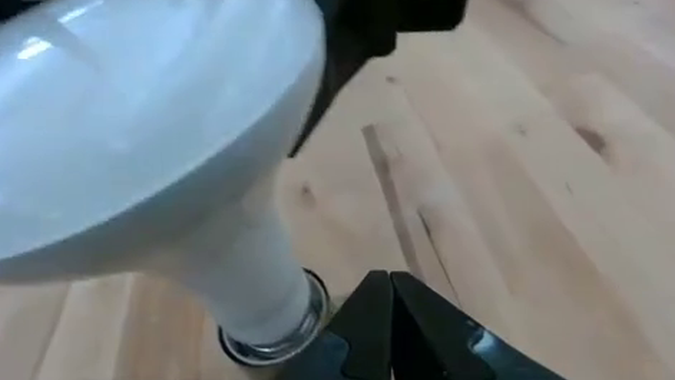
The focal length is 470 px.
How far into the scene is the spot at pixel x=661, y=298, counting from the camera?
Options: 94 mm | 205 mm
205 mm
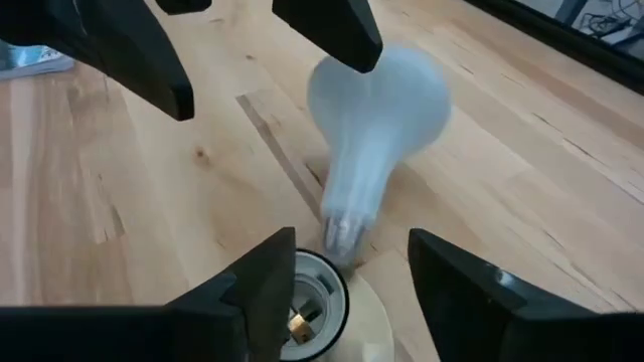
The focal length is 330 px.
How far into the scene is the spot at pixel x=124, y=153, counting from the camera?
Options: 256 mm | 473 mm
256 mm
